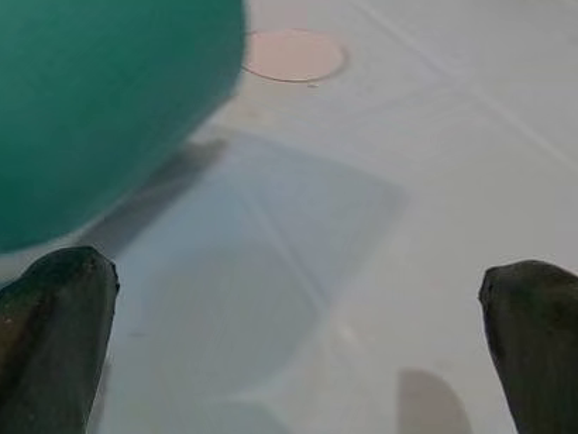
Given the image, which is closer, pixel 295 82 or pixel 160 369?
pixel 160 369

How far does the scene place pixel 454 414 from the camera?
126 mm

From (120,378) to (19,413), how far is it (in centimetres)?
6.4

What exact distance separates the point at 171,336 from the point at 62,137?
0.054 meters

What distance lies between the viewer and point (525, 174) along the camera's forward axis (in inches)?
7.75

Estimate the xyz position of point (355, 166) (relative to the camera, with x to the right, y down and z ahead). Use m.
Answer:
(0.022, -0.016, 0.189)

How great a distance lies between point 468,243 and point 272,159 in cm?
6.6

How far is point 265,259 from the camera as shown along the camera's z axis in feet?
0.506

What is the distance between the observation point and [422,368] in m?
0.134

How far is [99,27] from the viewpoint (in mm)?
110

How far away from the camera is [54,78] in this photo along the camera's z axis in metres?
0.102

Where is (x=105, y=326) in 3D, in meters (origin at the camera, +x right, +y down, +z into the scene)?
(-0.033, 0.019, 0.096)

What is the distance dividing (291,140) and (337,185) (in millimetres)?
26

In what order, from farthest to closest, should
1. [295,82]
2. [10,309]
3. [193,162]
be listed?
[295,82]
[193,162]
[10,309]

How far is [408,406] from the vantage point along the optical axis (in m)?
0.126

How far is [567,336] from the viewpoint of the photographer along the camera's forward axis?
0.078m

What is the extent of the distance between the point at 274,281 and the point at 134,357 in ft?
0.137

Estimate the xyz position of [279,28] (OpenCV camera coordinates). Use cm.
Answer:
(-0.5, -8.4, 25.7)

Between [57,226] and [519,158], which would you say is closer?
[57,226]

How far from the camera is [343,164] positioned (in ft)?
0.623

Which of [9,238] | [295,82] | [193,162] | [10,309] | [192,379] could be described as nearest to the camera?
[10,309]

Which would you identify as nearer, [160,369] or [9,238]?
[9,238]

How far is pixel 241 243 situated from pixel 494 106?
0.413ft
